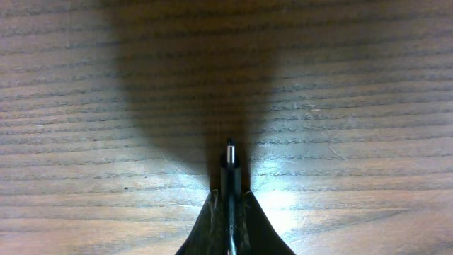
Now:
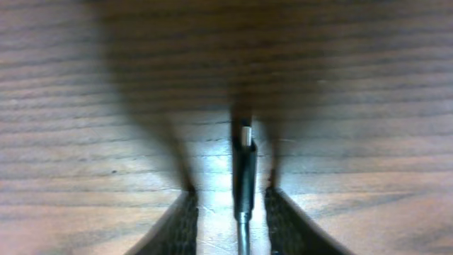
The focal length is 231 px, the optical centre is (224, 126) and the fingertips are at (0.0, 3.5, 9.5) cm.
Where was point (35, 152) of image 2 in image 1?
[54, 170]
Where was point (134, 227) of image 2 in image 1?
[141, 239]
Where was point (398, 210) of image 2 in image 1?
[393, 225]
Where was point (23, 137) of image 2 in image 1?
[44, 157]
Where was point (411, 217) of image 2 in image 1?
[406, 233]
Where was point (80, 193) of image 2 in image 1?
[93, 208]
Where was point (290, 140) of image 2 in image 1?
[289, 161]
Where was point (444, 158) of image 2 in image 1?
[433, 177]
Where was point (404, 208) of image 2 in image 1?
[398, 224]
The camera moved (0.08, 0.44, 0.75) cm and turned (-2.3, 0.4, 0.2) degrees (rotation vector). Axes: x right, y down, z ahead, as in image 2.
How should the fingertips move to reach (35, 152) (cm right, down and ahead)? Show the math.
Same point in image 1: (54, 170)
Lens distortion: small
With the camera's turn undone = (54, 170) rotated by (2.3, -0.4, -0.2) degrees = (53, 161)
Shift in x = 53 - 35 = 18 px
Pixels from centre = 53 - 224 = -171 px
Depth = (focal length * move right - pixels from centre * move ahead) / shift = (231 * 0.08 - (-171) * 0.75) / 18 = (18.48 - (-128.25)) / 18 = 146.73 / 18 = 8.2 cm
Right of the camera ≈ -6.9 cm
Down from the camera ≈ 0.9 cm
From the fingertips = (right, down, depth) - fingertips = (-6.9, 0.9, 8.2) - (0.0, 3.5, 9.5) = (-6.9, -2.6, -1.3) cm
Between the fingers? no
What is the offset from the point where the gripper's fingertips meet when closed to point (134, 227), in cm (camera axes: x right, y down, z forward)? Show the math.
Same point in image 1: (141, 239)
Lens distortion: small
With the camera's turn undone = (141, 239) rotated by (2.3, -0.4, -0.2) degrees = (141, 228)
Shift in x = 141 - 134 = 7 px, too small to triangulate
Estimated depth ≈ 10.7 cm
Right of the camera = (x - centre x) * depth / focal length = (134 - 224) * 10.7 / 231 = -4.2 cm
Down from the camera = (y - centre y) * depth / focal length = (227 - 126) * 10.7 / 231 = 4.7 cm
From the fingertips = (right, down, depth) - fingertips = (-4.2, 4.7, 10.7) - (0.0, 3.5, 9.5) = (-4.2, 1.2, 1.2) cm
Between the fingers? maybe
